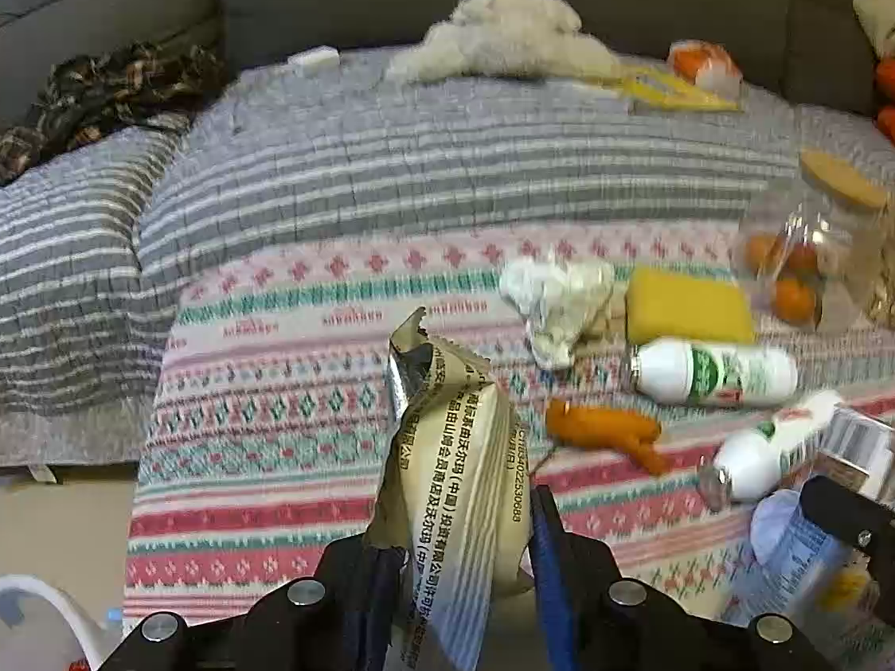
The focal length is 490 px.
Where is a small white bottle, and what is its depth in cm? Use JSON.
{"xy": [667, 368], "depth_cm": 27.0}
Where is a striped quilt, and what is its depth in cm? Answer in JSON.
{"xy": [264, 451], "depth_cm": 25.3}
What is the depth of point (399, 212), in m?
0.377
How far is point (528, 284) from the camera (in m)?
0.313
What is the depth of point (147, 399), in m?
0.447
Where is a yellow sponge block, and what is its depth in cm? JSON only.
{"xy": [671, 304], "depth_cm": 30.2}
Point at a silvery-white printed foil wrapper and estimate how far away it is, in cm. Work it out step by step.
Pixel: (455, 477)
Endpoints: (374, 509), (529, 520)
Apparent span = sqrt((529 - 374)**2 + (520 - 509)**2) = 155 px
True span ~ 3.6 cm
Distance from the camera = focal length * true span / apparent span = 490 * 3.6 / 155 = 11.4 cm
